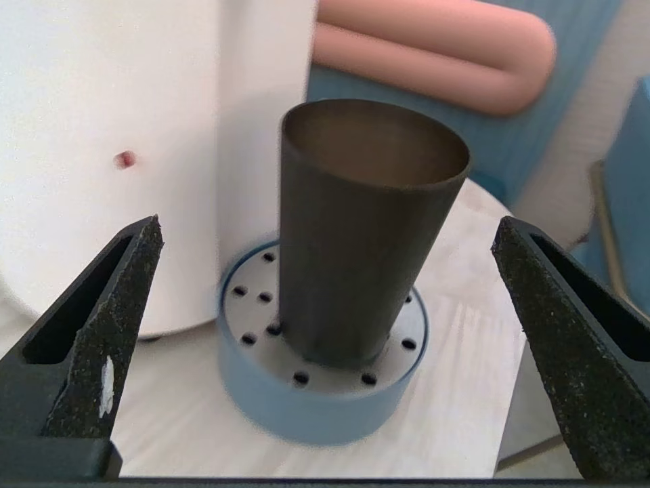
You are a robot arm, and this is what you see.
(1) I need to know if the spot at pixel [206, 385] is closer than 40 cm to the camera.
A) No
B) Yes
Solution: B) Yes
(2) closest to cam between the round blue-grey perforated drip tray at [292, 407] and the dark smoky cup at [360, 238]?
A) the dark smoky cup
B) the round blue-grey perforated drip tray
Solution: A) the dark smoky cup
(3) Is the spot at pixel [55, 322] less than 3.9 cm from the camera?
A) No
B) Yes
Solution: A) No
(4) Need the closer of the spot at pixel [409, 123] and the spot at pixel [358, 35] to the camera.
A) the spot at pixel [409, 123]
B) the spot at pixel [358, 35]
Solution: A) the spot at pixel [409, 123]
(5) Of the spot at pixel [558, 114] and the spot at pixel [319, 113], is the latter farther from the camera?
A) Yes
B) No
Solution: B) No
